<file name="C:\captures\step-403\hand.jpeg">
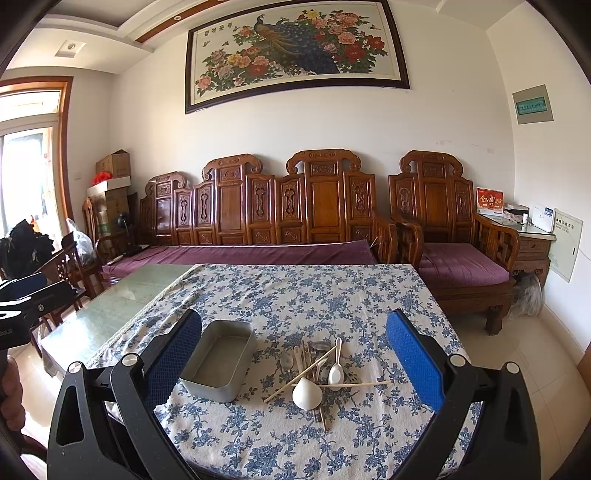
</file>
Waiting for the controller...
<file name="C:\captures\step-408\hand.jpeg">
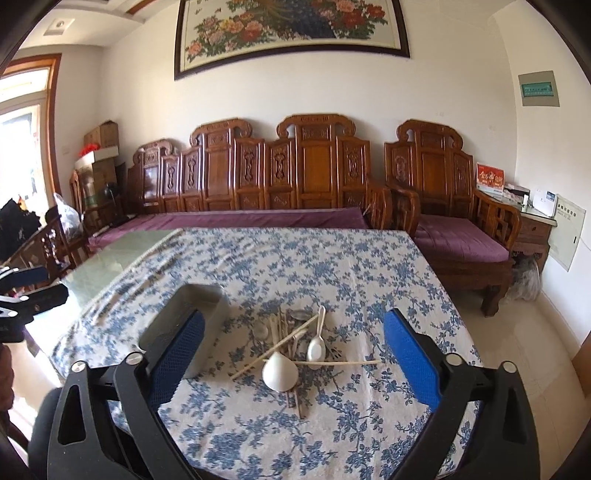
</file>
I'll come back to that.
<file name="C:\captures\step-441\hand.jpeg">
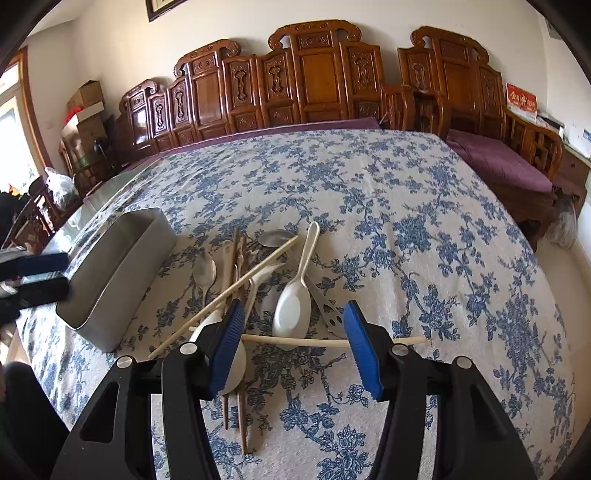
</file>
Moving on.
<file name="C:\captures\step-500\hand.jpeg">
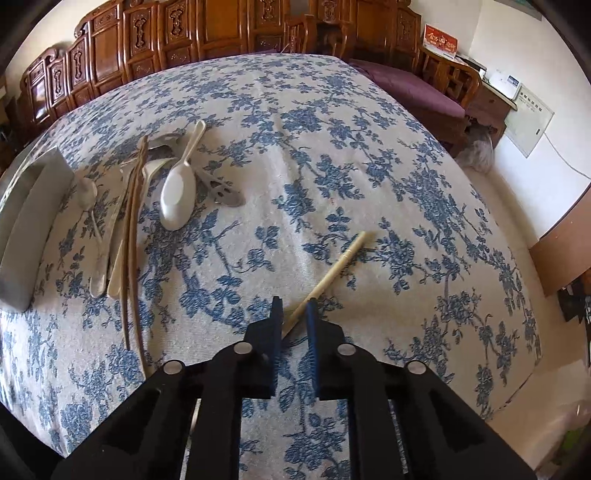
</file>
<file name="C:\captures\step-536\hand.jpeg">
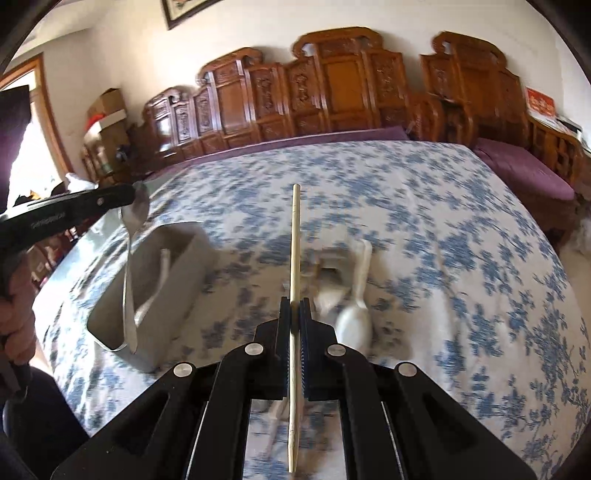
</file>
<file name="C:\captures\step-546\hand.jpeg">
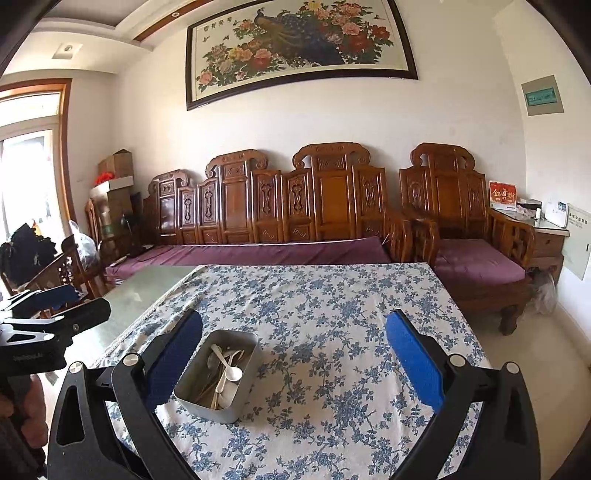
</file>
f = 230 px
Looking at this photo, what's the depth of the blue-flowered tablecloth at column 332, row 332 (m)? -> 0.526
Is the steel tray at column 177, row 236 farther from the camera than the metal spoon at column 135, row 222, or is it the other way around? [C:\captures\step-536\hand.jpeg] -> steel tray
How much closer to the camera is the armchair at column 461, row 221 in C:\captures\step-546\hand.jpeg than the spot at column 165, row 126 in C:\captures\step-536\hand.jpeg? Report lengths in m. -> 0.192
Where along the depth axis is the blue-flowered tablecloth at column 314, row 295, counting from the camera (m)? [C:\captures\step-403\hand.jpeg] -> 0.729
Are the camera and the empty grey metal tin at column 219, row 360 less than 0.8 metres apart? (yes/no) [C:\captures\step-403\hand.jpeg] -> Yes
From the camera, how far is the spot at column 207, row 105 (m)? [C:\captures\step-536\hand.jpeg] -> 1.259
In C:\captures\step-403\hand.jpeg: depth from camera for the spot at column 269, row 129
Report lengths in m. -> 1.520
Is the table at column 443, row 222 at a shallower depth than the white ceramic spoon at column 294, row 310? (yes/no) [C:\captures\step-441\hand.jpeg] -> No
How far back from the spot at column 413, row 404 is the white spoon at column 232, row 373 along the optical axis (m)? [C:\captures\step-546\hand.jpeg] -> 0.087
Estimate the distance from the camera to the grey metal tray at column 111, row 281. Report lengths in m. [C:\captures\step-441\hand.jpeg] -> 0.186
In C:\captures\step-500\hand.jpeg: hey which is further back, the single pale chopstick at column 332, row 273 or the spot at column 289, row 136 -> spot at column 289, row 136
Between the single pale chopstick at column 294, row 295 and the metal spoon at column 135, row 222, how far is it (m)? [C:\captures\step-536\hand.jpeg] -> 0.152
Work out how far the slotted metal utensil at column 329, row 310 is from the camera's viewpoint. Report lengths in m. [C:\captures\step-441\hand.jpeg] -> 0.191
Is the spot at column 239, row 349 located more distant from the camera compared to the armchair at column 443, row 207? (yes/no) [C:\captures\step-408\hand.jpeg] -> No
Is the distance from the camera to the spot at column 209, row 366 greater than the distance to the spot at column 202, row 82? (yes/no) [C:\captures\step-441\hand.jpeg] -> No
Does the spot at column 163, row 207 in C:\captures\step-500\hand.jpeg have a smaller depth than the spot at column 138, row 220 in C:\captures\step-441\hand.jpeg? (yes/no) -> Yes
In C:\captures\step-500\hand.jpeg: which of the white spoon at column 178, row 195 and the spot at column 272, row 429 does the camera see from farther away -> white spoon at column 178, row 195
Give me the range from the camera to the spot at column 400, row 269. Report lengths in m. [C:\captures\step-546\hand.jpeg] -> 0.778
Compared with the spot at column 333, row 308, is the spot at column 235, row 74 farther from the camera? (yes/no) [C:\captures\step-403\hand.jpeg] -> Yes
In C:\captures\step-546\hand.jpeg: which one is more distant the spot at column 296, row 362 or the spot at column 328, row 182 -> spot at column 328, row 182
